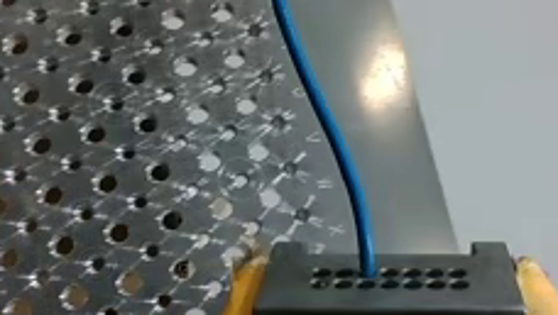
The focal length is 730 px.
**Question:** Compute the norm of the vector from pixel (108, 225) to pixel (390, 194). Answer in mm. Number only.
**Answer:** 112

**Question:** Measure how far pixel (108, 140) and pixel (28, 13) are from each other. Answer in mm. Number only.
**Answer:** 59

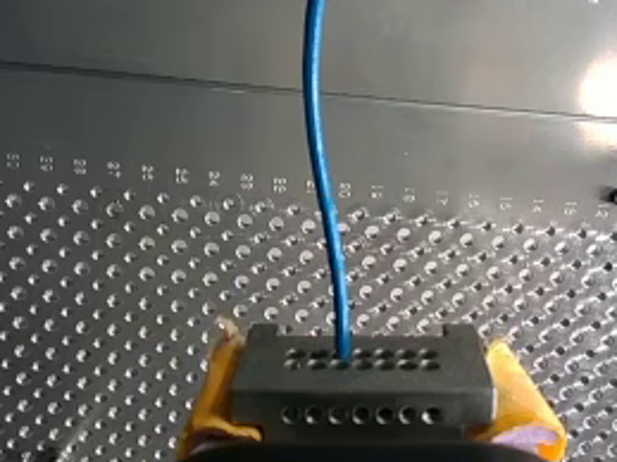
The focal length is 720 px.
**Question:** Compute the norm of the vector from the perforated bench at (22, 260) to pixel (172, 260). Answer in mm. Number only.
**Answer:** 94

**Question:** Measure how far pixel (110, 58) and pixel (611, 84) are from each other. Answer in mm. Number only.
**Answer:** 290

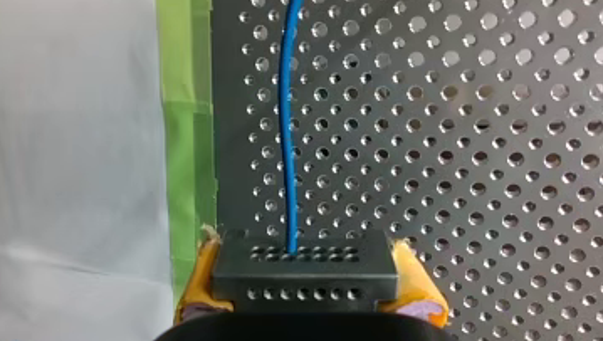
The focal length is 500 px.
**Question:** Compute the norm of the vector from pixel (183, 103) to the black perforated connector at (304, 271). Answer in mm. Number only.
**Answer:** 278

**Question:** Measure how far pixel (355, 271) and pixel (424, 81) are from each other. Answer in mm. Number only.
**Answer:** 224

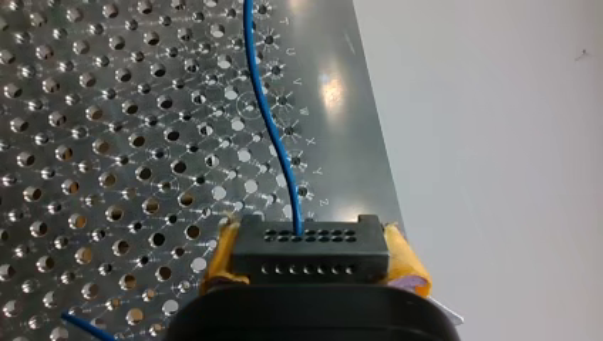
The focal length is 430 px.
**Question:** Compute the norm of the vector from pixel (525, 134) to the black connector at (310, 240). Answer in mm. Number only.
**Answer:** 265

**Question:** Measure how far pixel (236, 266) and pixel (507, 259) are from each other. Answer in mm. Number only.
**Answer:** 258

